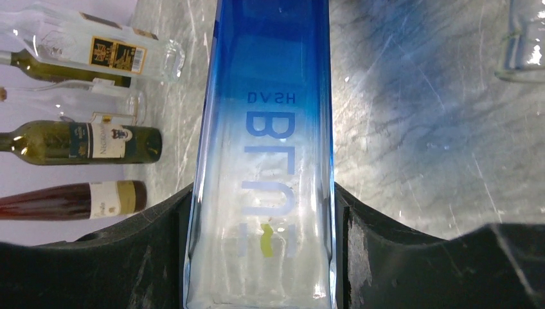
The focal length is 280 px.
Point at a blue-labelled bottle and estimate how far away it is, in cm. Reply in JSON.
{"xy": [259, 263], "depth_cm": 10.6}
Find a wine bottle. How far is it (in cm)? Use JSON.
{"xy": [78, 101], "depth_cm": 56.1}
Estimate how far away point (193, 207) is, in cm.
11.4
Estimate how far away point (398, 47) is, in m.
0.201
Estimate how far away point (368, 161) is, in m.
0.218
